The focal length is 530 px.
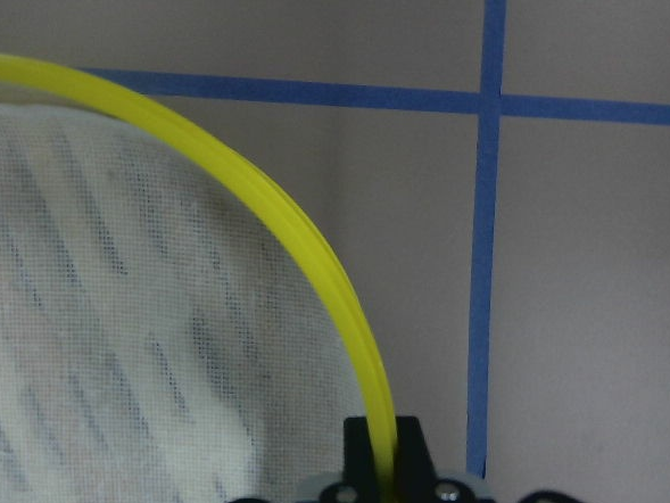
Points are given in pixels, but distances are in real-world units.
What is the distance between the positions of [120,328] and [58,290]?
26 mm

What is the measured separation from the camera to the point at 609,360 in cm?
24.8

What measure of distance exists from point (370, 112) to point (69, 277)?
14.0cm

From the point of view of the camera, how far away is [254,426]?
0.621ft

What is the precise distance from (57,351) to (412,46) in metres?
0.194

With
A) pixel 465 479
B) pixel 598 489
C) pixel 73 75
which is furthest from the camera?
pixel 598 489

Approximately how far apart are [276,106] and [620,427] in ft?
0.729

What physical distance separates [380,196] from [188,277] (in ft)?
0.311

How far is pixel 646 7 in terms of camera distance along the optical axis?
0.236 m

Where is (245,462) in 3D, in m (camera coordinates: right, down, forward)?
(-0.033, 0.077, 0.191)

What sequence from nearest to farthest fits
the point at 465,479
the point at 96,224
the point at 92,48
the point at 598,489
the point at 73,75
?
the point at 465,479 → the point at 73,75 → the point at 96,224 → the point at 92,48 → the point at 598,489

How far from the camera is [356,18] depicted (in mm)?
233

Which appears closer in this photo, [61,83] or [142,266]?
[61,83]

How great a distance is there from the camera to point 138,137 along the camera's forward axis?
0.173 meters

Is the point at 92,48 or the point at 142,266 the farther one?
the point at 92,48

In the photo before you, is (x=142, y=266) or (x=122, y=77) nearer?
(x=142, y=266)

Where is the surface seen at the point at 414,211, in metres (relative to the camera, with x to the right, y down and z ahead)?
(0.036, -0.018, 0.240)

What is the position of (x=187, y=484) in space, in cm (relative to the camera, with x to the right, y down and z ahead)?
(-5.5, 8.6, 19.5)

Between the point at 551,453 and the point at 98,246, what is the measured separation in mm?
221

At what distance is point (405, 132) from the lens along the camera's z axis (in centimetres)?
23.7

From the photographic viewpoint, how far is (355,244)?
0.239m

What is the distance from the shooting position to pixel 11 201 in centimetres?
18.2

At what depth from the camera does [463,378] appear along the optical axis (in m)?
0.246
